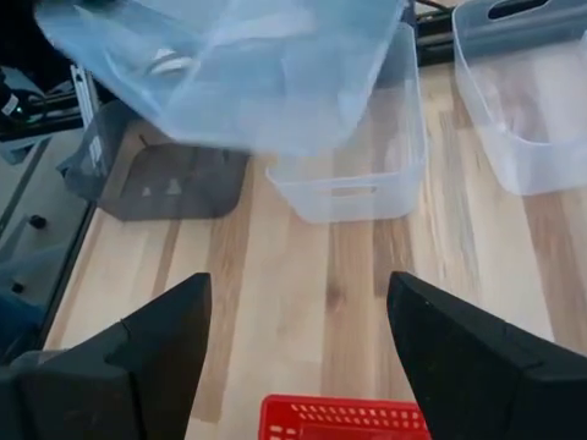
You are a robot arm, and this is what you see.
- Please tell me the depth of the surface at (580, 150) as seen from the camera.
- around 319 mm
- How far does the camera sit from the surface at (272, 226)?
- around 436 mm
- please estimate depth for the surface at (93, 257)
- around 486 mm
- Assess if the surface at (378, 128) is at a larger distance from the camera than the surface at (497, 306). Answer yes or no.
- yes
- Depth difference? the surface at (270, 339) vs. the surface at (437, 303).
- around 285 mm
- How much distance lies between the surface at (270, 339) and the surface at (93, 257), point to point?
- around 268 mm
